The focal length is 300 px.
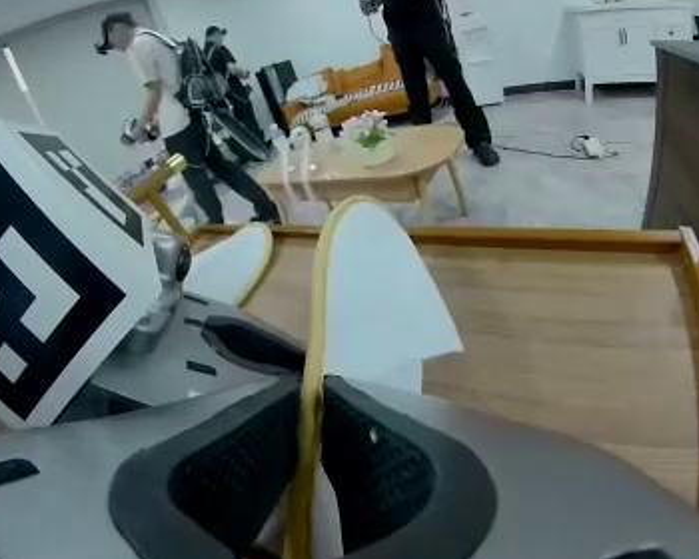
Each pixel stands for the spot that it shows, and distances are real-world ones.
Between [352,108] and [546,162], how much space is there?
77.35 inches

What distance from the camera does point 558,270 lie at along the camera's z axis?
0.726ft

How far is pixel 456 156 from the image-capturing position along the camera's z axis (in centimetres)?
189.5

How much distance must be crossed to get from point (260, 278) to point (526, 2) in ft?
10.668

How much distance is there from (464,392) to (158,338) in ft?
0.597

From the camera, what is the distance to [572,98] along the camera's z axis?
6.728ft

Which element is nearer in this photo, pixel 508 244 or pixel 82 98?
pixel 508 244

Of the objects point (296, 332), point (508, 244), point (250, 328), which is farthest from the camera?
point (296, 332)

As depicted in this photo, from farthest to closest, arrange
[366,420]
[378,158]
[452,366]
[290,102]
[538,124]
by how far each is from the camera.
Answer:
[290,102]
[538,124]
[378,158]
[452,366]
[366,420]

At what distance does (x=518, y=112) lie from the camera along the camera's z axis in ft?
7.033

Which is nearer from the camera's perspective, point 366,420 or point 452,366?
point 366,420

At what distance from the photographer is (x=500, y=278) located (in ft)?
0.779

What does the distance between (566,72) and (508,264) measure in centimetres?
324.8

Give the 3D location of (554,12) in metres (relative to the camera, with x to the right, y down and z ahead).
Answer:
(1.888, -2.196, 1.769)

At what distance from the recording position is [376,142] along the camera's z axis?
3.216ft

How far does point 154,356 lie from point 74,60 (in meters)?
3.805

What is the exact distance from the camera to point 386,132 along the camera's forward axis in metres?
0.993

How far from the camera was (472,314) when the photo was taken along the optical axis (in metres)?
0.228

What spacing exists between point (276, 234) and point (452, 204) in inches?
52.65

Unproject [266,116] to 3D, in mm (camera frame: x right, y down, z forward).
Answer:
(-1121, -2251, 3665)

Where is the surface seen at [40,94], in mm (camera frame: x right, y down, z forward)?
(-2903, -1668, 1622)

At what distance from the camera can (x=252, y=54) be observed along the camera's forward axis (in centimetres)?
320.6

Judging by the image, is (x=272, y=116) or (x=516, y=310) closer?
(x=516, y=310)
